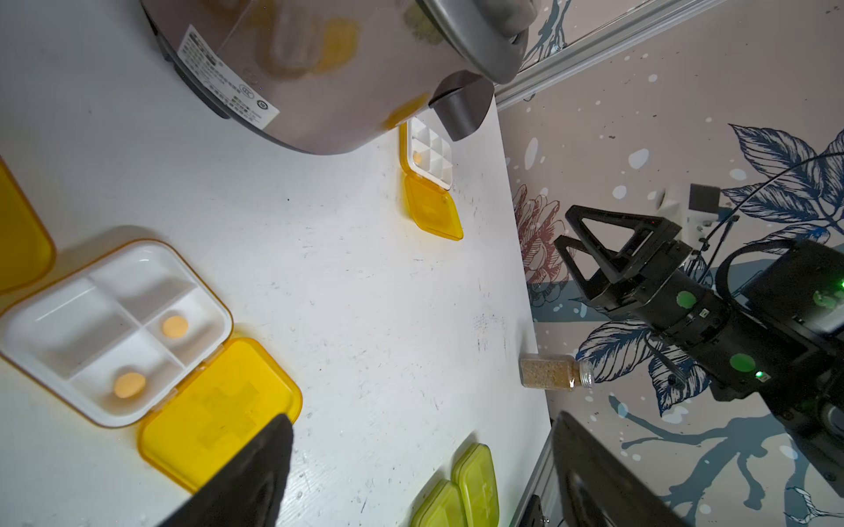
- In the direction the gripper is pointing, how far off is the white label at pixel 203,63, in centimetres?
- 11.8 centimetres
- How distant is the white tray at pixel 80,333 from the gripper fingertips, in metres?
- 0.160 metres
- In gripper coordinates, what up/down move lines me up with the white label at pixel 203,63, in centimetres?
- up: 10.3 centimetres
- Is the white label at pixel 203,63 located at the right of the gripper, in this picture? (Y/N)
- N
